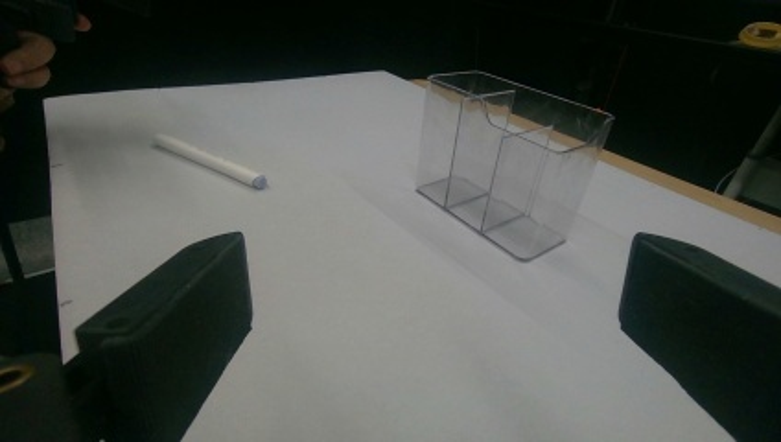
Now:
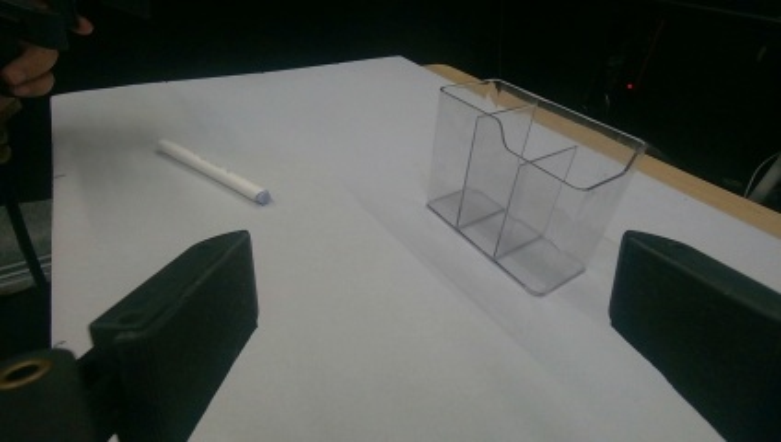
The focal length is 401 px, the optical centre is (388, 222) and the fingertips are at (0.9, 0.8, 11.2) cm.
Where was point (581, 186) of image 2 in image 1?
[558, 150]
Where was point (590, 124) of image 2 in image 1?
[564, 106]
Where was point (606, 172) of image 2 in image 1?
[580, 144]
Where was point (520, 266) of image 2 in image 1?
[506, 238]
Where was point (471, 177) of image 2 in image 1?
[456, 166]
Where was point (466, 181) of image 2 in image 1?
[452, 170]
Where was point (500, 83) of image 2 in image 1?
[481, 75]
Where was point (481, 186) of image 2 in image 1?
[465, 175]
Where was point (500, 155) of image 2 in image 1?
[484, 132]
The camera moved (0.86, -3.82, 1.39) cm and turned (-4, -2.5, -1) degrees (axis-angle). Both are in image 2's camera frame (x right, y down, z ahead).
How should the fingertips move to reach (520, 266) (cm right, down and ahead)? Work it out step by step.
In image 1: (506, 238)
Lens distortion: small
With the camera's turn undone = (506, 238) rotated by (4, 2.5, 1) degrees = (525, 212)
Shift in y = 212 - 266 = -54 px
Pixels from centre = 212 - 222 = -10 px
Depth = (focal length × move down - pixels from centre × move ahead) / shift = (401 × (-3.82) - (-10) × 1.39) / (-54) = (-1531.82 - (-13.9)) / (-54) = -1517.92 / (-54) = 28.1 cm
Right of the camera = (x - centre x) × depth / focal length = (520 - 388) × 28.1 / 401 = 9.2 cm
Down from the camera = (y - centre y) × depth / focal length = (266 - 222) × 28.1 / 401 = 3.1 cm
Offset = (right, down, depth) - fingertips = (9.2, 3.1, 28.1) - (0.9, 0.8, 11.2) = (8.3, 2.3, 16.9) cm
Between the fingers? no
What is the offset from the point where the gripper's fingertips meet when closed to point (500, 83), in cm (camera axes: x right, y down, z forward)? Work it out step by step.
In image 1: (481, 75)
Lens distortion: small
With the camera's turn undone = (481, 75) rotated by (4, 2.5, 1) degrees = (506, 42)
Shift in y = 42 - 83 = -41 px
Pixels from centre = 42 - 222 = -180 px
Depth = (focal length × move down - pixels from centre × move ahead) / shift = (401 × (-3.82) - (-180) × 1.39) / (-41) = (-1531.82 - (-250.2)) / (-41) = -1281.62 / (-41) = 31.3 cm
Right of the camera = (x - centre x) × depth / focal length = (500 - 388) × 31.3 / 401 = 8.7 cm
Down from the camera = (y - centre y) × depth / focal length = (83 - 222) × 31.3 / 401 = -10.8 cm
Offset = (right, down, depth) - fingertips = (8.7, -10.8, 31.3) - (0.9, 0.8, 11.2) = (7.8, -11.6, 20.1) cm
Between the fingers? no
